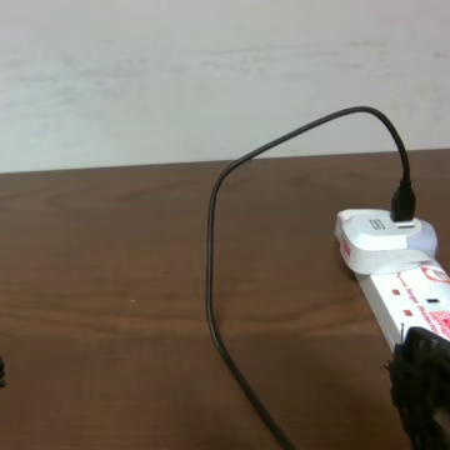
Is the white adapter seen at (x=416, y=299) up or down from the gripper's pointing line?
down

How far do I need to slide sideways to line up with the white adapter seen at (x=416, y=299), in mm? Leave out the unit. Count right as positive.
+170

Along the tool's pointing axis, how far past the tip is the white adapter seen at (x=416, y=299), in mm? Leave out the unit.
179

